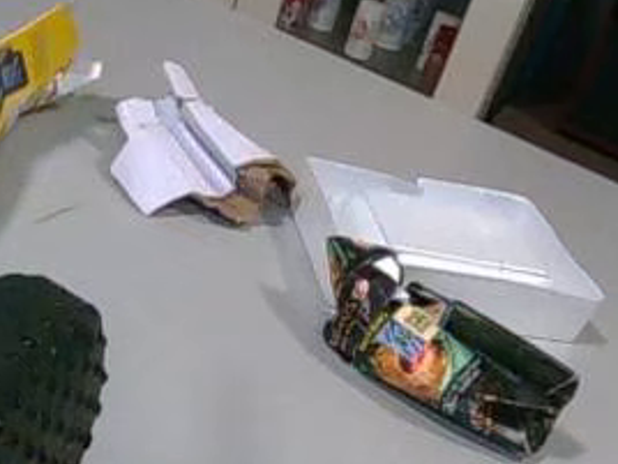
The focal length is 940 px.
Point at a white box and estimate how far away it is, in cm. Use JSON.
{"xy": [455, 238], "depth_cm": 47.3}
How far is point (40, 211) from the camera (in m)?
0.42
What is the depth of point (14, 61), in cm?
43.9
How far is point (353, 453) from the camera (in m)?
0.35
